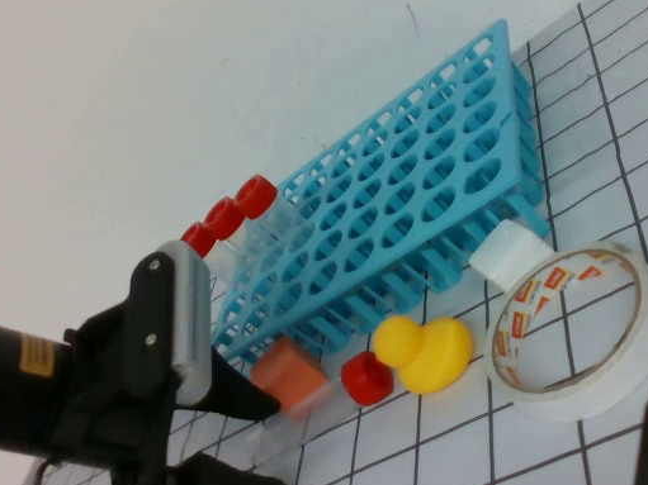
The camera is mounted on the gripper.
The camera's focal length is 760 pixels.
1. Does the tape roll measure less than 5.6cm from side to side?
No.
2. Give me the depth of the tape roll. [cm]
32.5cm.
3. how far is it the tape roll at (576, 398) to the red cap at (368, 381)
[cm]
13.8cm.
